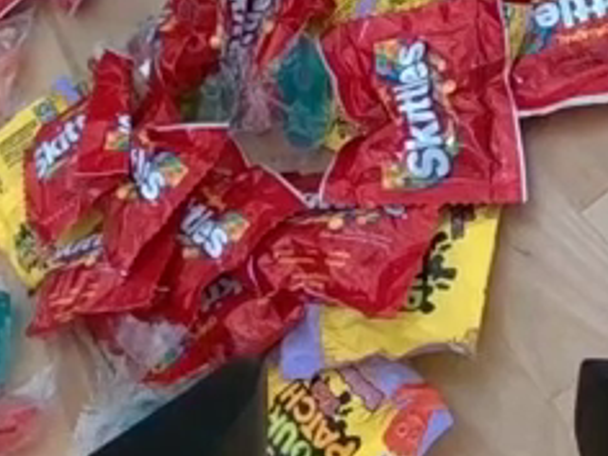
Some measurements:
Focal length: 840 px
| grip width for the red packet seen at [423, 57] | 6.3 cm |
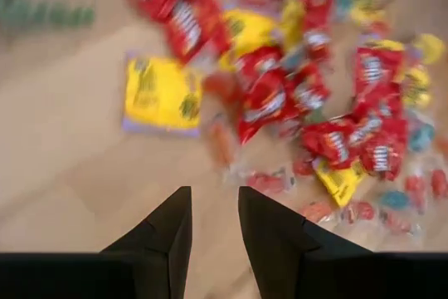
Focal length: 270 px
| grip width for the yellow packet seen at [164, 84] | 7.7 cm |
